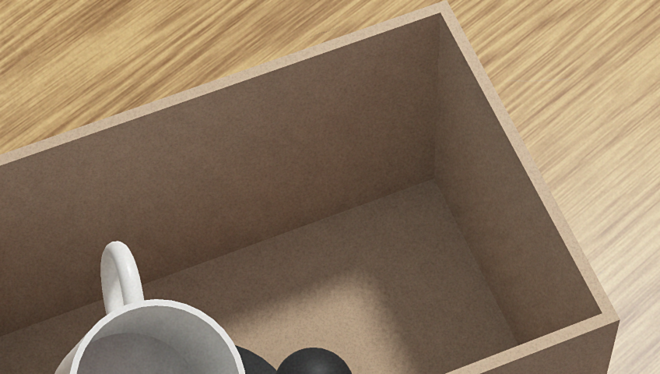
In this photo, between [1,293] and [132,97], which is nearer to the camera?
[1,293]

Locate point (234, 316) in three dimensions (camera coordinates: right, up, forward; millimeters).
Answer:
(-55, -74, 1032)

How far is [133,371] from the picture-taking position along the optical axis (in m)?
0.936

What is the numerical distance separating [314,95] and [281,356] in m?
0.160

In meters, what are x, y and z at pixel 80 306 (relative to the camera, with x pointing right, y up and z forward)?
(-0.143, -0.069, 1.037)

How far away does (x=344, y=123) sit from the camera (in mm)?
984

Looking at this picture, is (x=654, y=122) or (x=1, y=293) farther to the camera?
(x=654, y=122)

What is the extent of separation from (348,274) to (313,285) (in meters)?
0.021

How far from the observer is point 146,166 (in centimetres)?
94.3

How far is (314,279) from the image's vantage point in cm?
104.3

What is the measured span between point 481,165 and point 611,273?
0.132 m

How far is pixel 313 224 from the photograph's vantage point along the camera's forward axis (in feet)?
3.482

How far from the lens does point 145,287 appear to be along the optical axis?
3.423 ft

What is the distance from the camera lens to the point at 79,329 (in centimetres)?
103.1

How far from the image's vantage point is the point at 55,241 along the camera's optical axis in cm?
96.9

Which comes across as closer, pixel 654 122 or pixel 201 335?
pixel 201 335

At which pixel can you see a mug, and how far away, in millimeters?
(148, 331), 930 millimeters

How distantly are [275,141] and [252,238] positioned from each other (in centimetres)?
9.6
